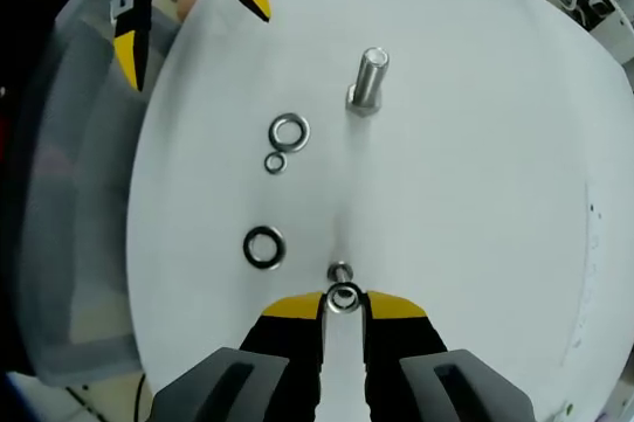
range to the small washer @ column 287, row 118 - 0.209 m
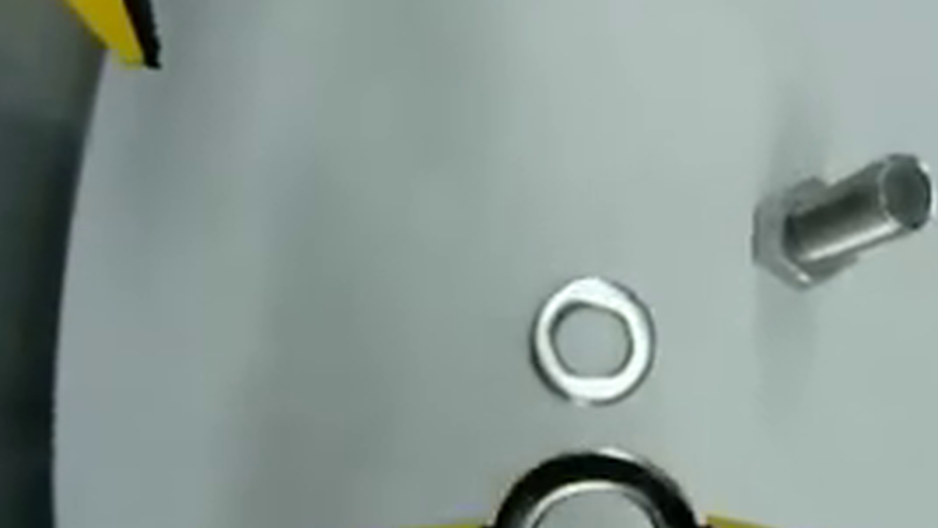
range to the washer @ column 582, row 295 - 0.212 m
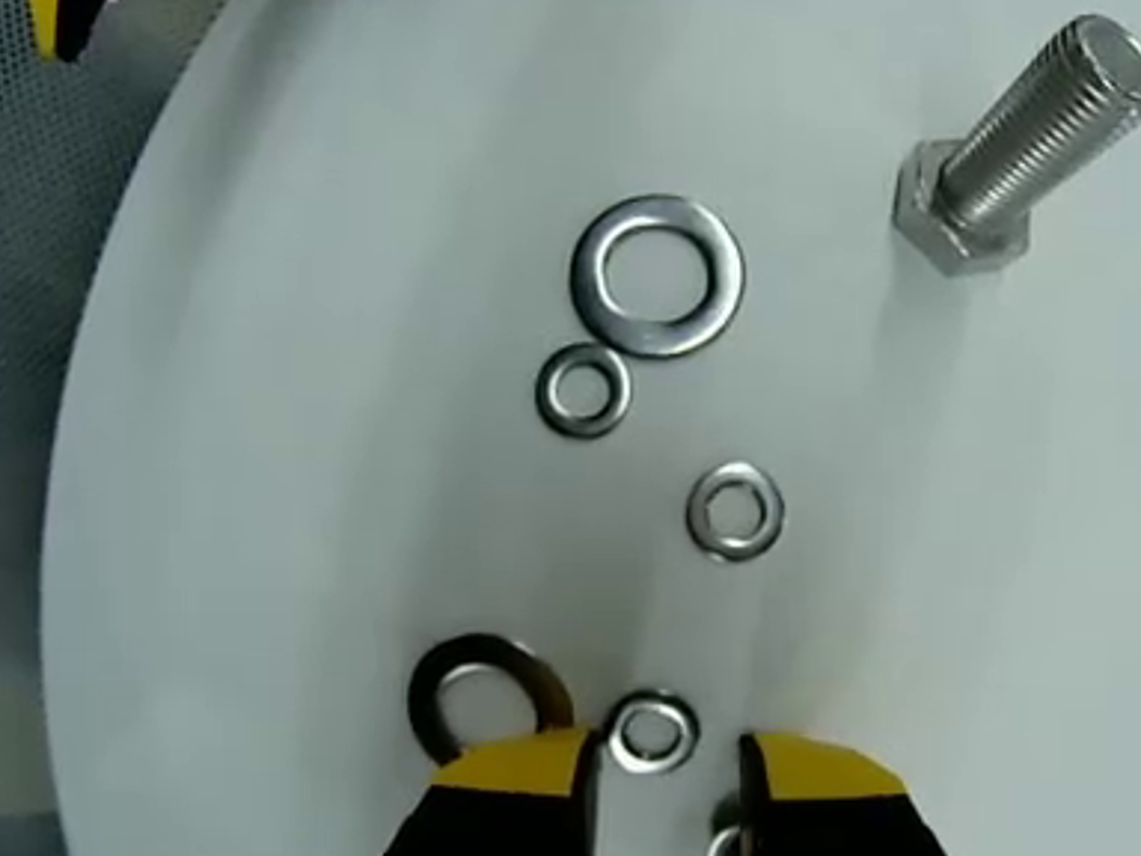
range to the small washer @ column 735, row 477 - 0.124 m
